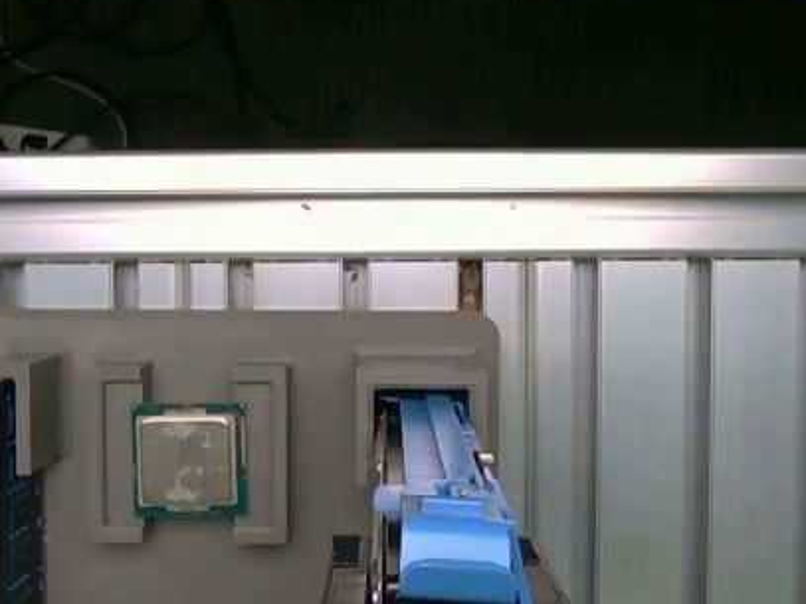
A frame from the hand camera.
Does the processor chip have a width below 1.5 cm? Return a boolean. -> False
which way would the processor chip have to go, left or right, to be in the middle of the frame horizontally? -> Right.
